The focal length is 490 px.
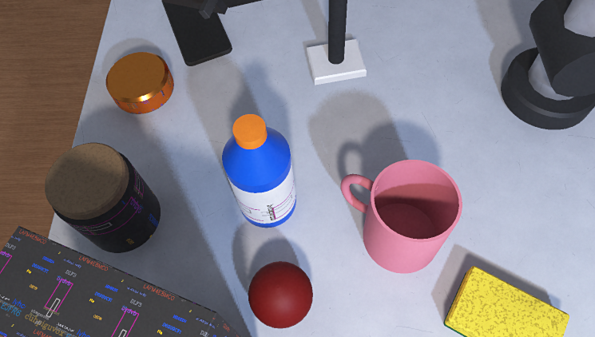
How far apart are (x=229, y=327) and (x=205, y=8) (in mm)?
238

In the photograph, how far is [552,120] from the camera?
23.27 inches

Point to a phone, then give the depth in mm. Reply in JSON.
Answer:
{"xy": [197, 34], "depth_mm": 704}

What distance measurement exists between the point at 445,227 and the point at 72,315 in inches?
14.22

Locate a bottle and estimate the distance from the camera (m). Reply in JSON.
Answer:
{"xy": [260, 172], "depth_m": 0.461}

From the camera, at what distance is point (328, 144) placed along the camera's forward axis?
0.619m

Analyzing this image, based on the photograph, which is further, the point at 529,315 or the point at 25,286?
the point at 529,315

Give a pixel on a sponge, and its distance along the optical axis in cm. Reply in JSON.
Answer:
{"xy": [504, 315], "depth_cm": 48.9}

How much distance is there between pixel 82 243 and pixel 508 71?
56.5 centimetres

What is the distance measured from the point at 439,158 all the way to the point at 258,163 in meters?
0.258

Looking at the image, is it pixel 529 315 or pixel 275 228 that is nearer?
pixel 529 315

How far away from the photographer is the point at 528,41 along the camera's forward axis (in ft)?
2.226

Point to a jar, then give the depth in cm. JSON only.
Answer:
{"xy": [102, 197], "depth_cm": 47.0}

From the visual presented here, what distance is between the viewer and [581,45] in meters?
0.501

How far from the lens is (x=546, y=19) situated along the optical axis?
54.0 cm

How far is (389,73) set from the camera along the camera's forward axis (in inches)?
26.20

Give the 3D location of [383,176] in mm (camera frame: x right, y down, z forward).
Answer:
(86, 8, 486)

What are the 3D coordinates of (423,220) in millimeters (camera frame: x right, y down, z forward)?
(145, 59, 563)

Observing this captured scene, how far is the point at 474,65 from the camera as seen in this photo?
0.664m

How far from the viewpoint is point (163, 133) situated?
639 millimetres
